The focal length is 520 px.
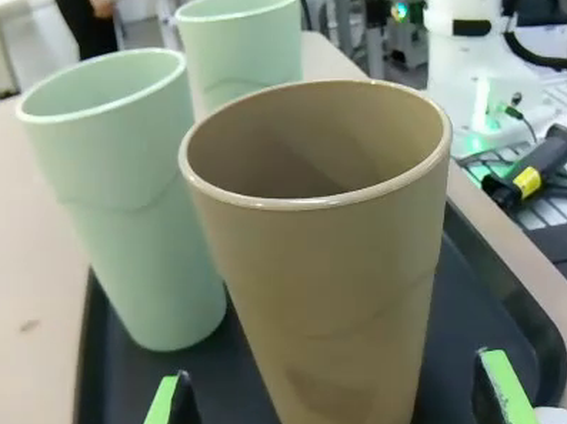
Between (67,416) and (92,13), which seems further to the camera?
(92,13)

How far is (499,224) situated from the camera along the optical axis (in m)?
0.351

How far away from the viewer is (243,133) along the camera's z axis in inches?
7.43

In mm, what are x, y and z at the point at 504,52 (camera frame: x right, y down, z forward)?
(327, -236, 699)

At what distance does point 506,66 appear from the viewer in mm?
706

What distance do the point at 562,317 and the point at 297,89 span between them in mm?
210

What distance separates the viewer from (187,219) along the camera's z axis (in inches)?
10.31

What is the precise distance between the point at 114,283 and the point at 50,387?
8.9 cm

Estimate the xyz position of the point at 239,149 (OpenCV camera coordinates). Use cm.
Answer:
(-1.6, -2.3, 18.9)

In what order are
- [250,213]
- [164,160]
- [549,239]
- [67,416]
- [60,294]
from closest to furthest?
[250,213] < [164,160] < [67,416] < [60,294] < [549,239]

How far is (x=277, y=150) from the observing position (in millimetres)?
198

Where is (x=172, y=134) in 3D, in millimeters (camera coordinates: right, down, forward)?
(-51, -35, 234)

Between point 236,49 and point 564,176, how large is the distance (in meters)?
0.506

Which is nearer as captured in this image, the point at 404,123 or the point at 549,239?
the point at 404,123

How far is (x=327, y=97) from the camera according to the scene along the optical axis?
190mm

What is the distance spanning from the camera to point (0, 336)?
32.9cm

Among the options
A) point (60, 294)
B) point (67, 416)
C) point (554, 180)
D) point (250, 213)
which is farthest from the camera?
point (554, 180)

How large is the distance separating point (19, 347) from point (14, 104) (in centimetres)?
57.8

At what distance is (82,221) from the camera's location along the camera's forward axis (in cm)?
24.5

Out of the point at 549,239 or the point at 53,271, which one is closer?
the point at 53,271

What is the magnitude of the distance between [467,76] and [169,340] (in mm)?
591

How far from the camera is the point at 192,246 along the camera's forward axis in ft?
0.891

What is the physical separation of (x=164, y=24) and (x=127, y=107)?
6.235ft
